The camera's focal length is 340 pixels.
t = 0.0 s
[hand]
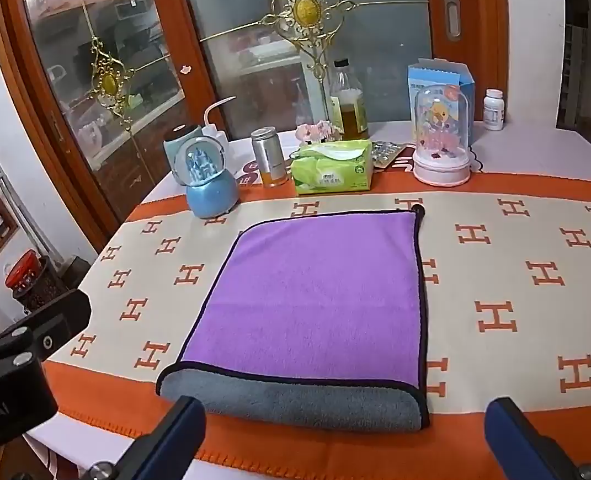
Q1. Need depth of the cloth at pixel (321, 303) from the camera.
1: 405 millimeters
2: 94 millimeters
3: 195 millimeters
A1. 1

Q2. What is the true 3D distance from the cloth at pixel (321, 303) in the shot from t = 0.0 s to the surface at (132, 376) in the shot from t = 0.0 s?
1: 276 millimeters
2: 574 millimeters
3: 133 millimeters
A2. 1

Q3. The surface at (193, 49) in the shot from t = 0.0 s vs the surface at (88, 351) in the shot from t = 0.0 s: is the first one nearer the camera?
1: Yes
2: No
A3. 2

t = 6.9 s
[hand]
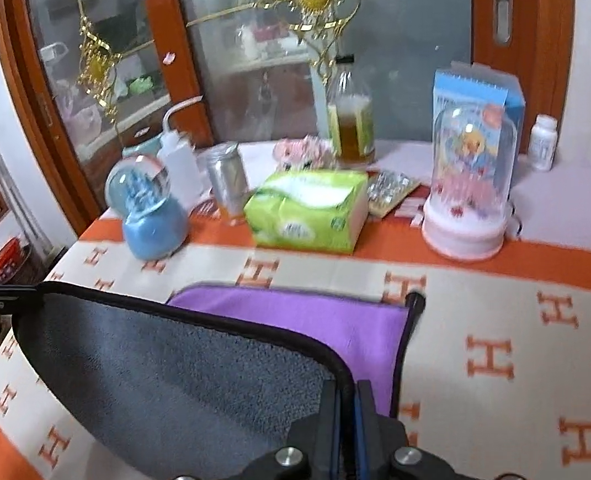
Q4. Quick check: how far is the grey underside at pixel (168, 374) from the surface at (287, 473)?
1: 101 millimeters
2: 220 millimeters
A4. 1

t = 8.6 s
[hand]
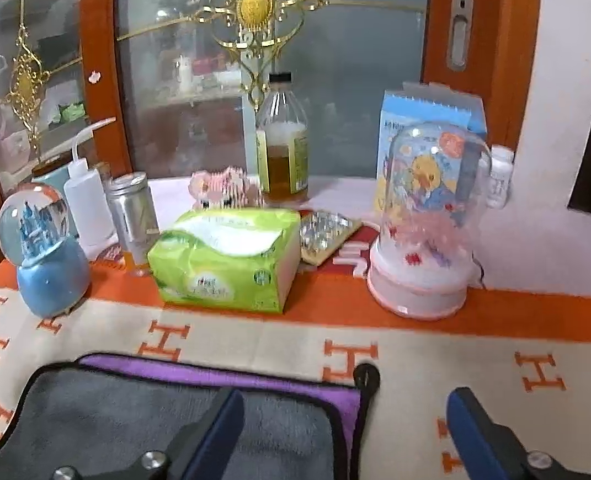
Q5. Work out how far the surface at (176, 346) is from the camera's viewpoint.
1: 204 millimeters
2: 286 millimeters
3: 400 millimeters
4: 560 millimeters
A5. 2

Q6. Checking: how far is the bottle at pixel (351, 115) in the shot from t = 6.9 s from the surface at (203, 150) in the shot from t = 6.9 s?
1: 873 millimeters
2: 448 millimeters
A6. 2

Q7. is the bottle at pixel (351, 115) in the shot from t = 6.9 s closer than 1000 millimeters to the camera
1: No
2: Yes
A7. 2

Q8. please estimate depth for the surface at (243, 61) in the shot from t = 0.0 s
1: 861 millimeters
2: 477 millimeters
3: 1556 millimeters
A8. 1

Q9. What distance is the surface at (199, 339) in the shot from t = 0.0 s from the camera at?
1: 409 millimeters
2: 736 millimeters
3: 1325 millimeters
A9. 1

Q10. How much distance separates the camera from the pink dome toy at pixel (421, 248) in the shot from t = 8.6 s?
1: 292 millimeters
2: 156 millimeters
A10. 1

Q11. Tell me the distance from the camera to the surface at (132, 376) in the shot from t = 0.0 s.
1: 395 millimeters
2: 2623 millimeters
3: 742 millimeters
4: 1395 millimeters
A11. 1

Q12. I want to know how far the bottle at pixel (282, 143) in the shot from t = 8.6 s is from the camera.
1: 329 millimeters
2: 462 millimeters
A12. 2

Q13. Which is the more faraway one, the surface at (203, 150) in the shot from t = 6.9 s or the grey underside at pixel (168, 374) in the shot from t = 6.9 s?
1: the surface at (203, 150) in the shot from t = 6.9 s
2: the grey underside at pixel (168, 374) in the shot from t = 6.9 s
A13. 1

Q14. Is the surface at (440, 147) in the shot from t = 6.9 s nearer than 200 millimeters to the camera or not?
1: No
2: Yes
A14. 1

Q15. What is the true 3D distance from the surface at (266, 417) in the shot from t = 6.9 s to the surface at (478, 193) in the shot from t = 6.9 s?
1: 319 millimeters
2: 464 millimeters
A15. 1

